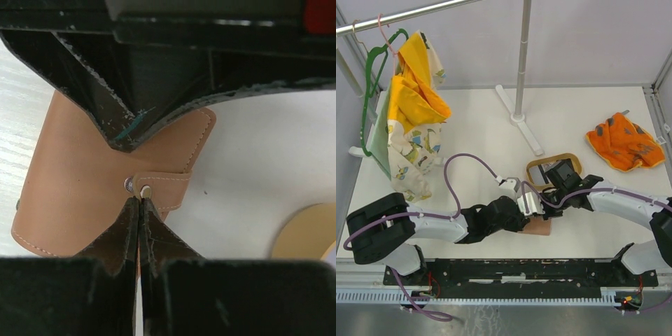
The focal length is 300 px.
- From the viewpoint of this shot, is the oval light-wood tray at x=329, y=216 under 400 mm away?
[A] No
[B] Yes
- [B] Yes
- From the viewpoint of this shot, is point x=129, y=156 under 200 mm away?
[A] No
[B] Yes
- [B] Yes
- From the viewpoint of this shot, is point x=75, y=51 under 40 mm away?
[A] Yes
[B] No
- [B] No
